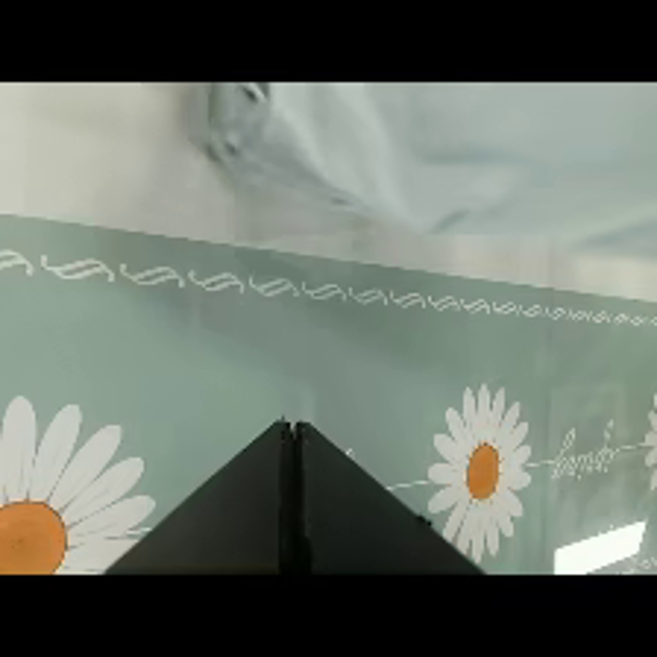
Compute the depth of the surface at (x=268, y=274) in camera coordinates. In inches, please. 14.1 inches
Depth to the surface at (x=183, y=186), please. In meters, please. 0.326 meters
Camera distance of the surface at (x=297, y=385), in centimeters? 37.4 centimeters
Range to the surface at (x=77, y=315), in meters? 0.294 meters
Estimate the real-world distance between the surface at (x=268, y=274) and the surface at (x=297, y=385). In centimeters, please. 6.1 centimeters
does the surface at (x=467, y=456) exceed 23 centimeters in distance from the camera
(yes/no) yes
